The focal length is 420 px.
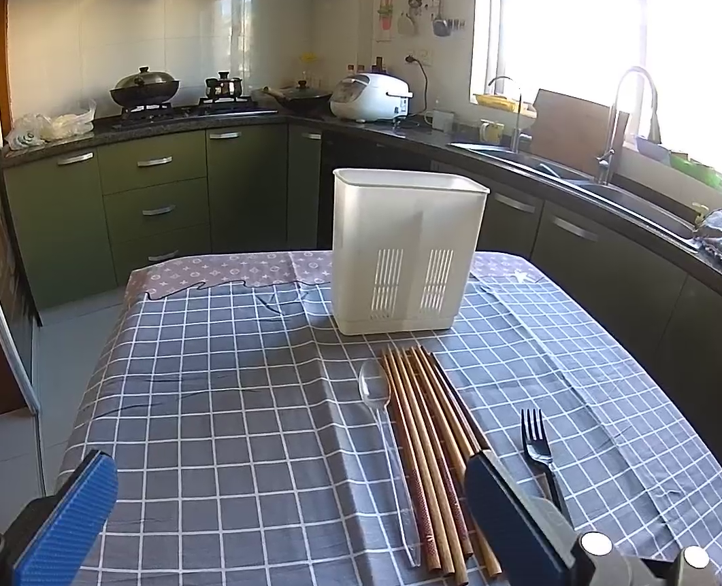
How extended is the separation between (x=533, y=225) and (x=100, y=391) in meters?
1.004

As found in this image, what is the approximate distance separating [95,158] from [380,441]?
1.622 meters

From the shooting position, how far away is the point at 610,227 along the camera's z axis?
0.825 m

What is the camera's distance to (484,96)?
1.589 metres

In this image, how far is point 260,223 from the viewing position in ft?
6.552

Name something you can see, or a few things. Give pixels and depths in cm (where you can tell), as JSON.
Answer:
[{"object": "table", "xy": [225, 438], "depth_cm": 28.6}, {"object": "clear plastic spoon", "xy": [378, 411]}, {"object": "rice cooker", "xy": [371, 96], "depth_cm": 156.0}, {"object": "black plastic fork", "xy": [542, 455], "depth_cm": 29.9}, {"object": "white slotted utensil holder", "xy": [407, 251], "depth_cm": 38.9}]

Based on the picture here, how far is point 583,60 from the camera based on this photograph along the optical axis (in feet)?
4.193

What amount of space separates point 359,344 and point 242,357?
116mm

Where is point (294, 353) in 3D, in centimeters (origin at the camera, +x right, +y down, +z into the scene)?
(-6.2, 5.7, 38.7)

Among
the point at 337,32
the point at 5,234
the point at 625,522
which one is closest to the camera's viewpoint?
the point at 625,522

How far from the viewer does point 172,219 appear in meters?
1.697

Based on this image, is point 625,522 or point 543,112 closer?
point 625,522

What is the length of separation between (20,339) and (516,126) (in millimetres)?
1947

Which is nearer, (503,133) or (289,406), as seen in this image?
(289,406)

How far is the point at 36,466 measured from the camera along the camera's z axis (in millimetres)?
881

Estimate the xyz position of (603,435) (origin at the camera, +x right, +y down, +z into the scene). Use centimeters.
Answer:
(23.3, 12.2, 32.9)

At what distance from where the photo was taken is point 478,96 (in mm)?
1616

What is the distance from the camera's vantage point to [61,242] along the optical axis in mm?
1403
